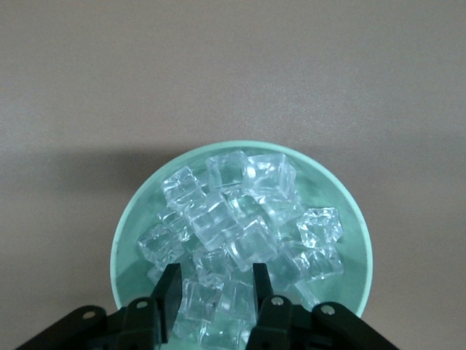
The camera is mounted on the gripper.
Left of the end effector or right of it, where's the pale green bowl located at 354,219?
right
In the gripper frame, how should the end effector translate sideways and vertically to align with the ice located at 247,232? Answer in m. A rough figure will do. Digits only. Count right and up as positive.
[0.02, 0.02]
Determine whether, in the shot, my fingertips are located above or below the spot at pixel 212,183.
below
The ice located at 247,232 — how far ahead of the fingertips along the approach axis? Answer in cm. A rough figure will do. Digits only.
2
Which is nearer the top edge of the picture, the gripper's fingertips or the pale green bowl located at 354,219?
the pale green bowl located at 354,219
